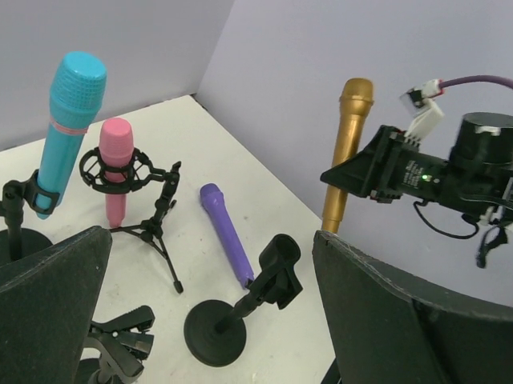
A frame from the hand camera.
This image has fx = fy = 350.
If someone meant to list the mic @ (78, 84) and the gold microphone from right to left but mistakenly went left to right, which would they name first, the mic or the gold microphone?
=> The mic
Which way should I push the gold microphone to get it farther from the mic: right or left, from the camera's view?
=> Right
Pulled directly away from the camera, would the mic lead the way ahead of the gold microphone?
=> No
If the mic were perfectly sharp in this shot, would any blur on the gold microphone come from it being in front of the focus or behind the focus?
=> Behind the focus
